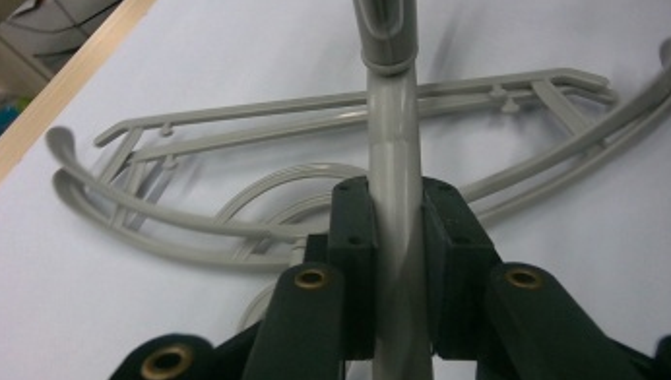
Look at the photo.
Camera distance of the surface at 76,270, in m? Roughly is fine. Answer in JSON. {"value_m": 0.30}
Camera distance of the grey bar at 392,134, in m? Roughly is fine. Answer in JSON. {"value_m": 0.11}
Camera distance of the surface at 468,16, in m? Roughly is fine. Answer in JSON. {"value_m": 0.32}
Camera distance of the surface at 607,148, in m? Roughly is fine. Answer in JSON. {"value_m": 0.22}
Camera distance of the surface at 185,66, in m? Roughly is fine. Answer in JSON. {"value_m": 0.39}
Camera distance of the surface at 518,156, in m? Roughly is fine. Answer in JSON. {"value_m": 0.25}
